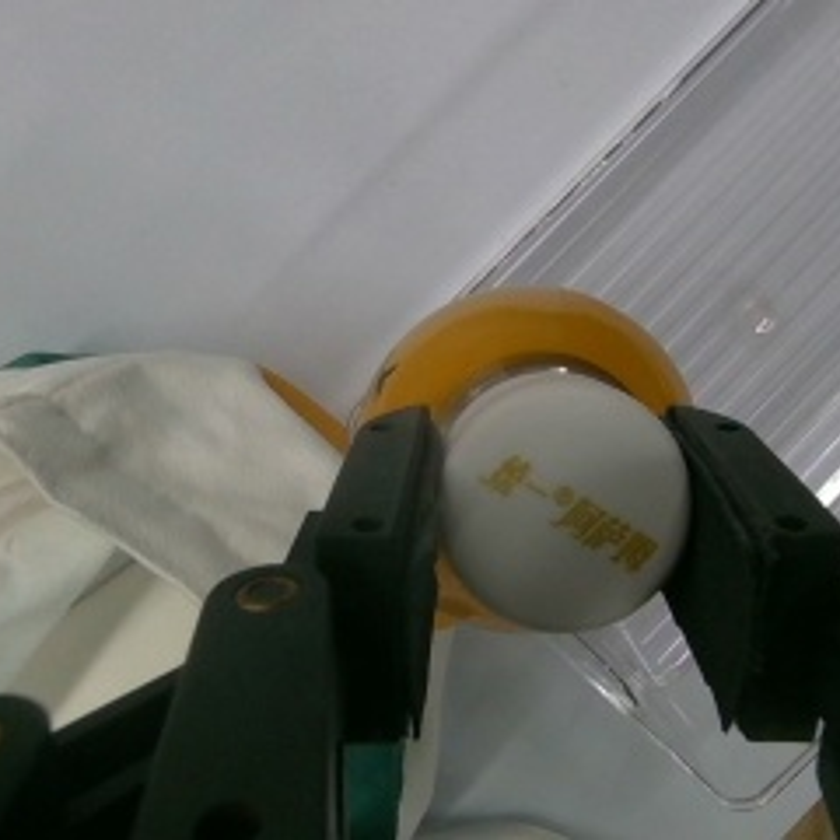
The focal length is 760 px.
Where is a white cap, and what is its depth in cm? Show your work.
Position in the image: (565, 505)
Edges: (565, 376), (565, 628)
Span in the image = 628 - 376 = 252 px
Physical span ≈ 3.0 cm
Depth = focal length · physical span / span in the image = 760 · 3.0 / 252 = 9.0 cm
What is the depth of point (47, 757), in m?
0.057
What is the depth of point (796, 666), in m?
0.076
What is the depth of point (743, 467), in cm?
8.8
